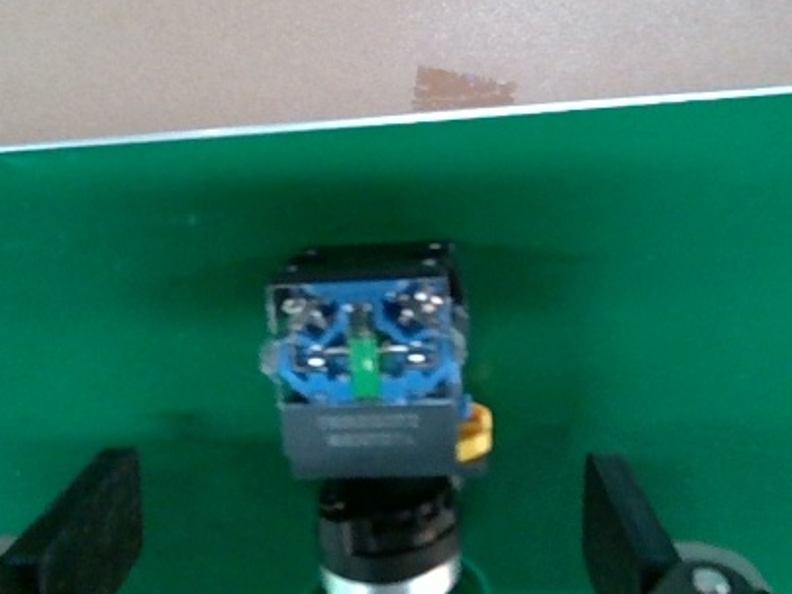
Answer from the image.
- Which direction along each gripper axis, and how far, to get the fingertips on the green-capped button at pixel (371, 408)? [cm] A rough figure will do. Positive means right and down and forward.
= 0, -2, -2
